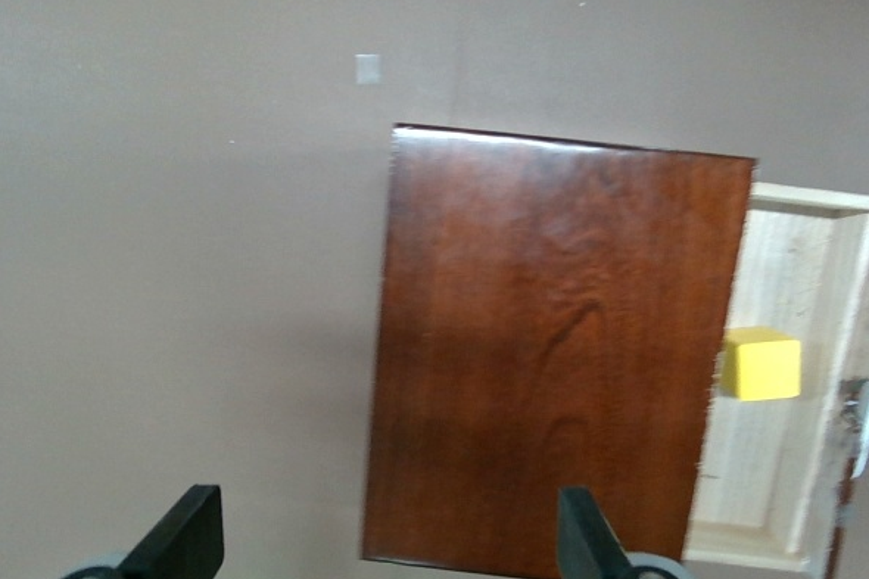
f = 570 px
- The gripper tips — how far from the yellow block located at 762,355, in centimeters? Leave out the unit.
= 40.7
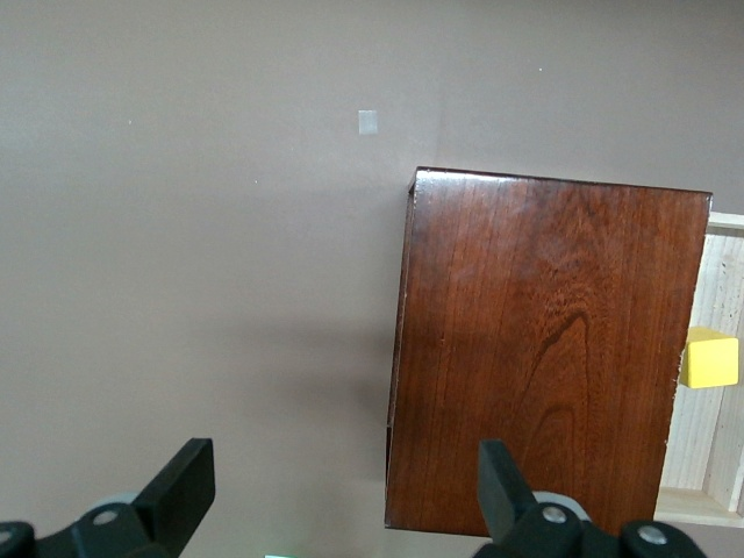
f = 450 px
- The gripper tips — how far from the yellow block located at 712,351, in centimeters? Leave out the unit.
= 44.4
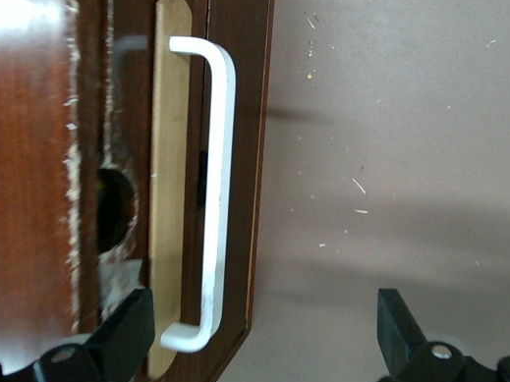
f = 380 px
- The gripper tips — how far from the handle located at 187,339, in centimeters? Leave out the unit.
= 5.8
